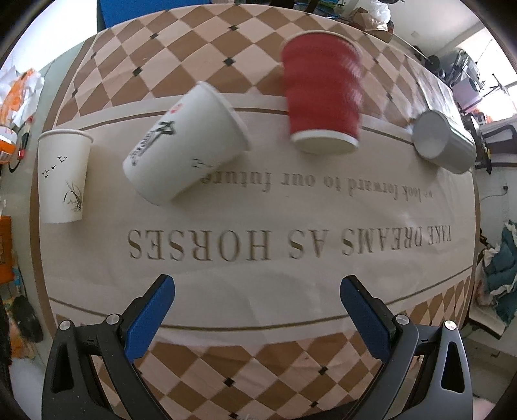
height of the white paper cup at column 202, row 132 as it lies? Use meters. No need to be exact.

0.07

